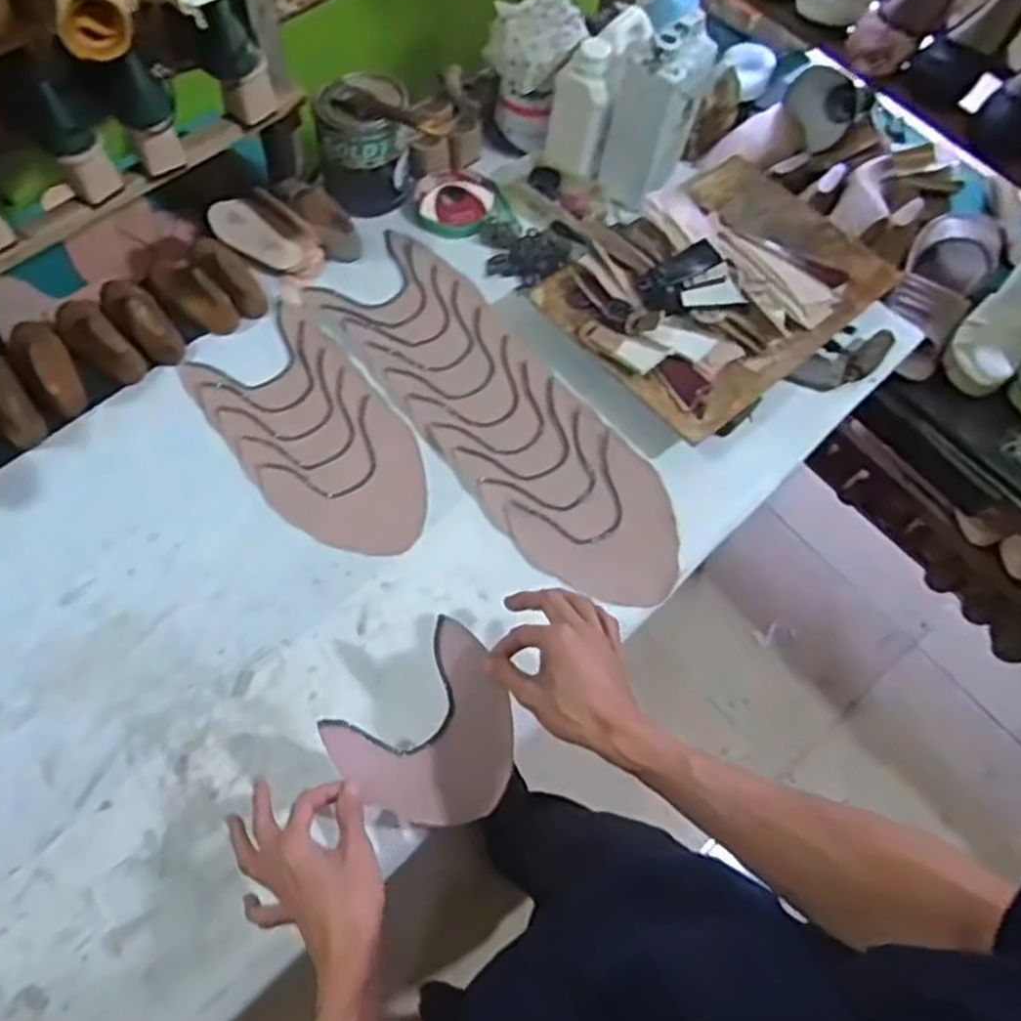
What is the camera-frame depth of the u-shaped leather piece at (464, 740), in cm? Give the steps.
Edge pixels: (344, 781), (488, 653)
True span parallel to the image plane ≈ 16.6 cm
Span in pixels = √((488 - 344)² + (781 - 653)²) = 193 px
Focal length ≈ 780 px
Distance = focal length × true span / span in pixels = 780 × 16.6 / 193 = 67.1 cm
